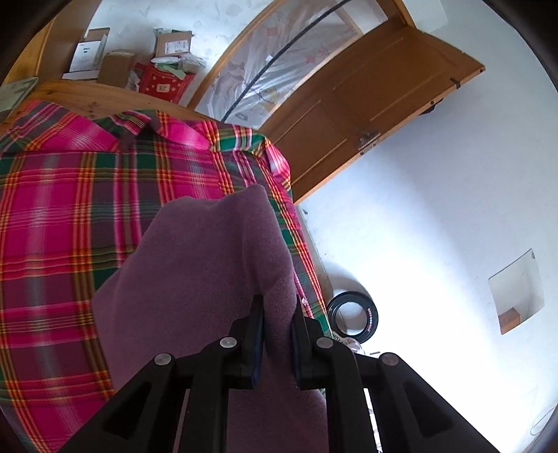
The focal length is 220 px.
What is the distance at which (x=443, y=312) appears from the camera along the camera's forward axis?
994mm

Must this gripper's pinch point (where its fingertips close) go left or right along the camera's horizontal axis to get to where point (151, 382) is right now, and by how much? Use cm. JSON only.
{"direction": "left", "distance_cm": 4.3}

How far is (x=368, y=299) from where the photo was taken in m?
1.32

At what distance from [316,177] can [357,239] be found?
0.52m

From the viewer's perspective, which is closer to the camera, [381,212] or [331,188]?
[381,212]

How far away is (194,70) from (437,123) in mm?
1528

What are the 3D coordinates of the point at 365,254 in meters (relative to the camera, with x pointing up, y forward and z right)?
(-0.065, 1.402, 0.626)

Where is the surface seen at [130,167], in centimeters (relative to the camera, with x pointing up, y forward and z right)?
(12.4, 26.9, -23.1)

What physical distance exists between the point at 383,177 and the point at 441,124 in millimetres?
603

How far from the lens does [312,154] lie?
139.1cm

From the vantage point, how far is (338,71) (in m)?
1.26

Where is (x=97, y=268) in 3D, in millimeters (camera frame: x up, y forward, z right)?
(-27, 186, -209)

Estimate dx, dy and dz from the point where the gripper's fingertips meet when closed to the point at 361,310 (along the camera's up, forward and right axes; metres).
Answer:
(-0.421, 1.235, 0.599)

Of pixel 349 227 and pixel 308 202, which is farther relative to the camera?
pixel 308 202

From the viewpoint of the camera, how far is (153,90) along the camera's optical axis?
801 mm

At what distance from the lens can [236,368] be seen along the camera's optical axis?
6.8cm

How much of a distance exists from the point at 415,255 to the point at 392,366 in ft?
4.50

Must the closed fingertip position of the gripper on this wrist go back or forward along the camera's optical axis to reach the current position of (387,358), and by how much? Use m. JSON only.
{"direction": "back", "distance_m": 0.065}

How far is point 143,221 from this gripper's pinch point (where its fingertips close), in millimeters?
230

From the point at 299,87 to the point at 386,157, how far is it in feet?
3.52

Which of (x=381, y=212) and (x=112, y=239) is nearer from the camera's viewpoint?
(x=112, y=239)

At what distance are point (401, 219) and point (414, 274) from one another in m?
0.36

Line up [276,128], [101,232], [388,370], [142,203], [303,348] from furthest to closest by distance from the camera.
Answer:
[276,128] > [142,203] > [101,232] > [303,348] > [388,370]

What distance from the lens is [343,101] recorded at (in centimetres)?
121.4

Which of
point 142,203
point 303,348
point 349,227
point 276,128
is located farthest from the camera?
point 276,128

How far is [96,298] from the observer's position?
163 millimetres

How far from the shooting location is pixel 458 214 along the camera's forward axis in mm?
924
